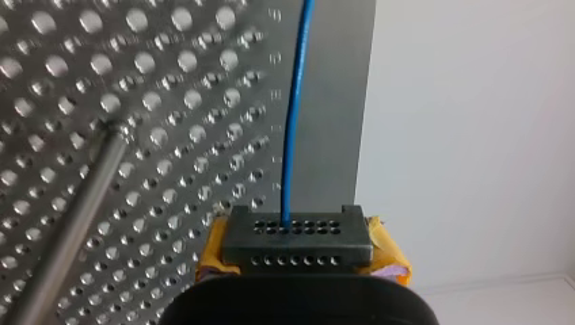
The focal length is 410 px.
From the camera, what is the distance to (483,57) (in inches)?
36.40

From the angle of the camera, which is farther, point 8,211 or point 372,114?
point 372,114

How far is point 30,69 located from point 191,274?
0.152 metres

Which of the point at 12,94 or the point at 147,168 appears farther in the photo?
the point at 147,168

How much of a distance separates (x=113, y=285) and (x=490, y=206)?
1157 mm

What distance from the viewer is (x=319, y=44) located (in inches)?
7.97

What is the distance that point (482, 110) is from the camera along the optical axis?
3.300 ft

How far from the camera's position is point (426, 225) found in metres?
1.194

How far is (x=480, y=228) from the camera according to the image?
1.231 m

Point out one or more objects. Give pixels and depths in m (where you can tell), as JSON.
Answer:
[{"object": "post", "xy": [75, 224], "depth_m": 0.149}, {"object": "tabletop", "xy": [168, 102], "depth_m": 0.208}, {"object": "blue cable", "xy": [292, 136]}]

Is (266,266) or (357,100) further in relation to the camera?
(357,100)

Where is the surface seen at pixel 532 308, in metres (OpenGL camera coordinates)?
(0.757, -0.419, -1.276)

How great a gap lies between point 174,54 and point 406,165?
93.8cm

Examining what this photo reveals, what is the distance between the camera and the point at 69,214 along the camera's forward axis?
6.01 inches

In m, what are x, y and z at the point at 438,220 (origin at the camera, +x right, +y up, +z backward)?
(0.433, -0.134, -1.188)

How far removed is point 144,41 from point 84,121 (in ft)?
0.173

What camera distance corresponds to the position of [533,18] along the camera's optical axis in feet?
2.944

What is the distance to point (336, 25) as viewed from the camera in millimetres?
199
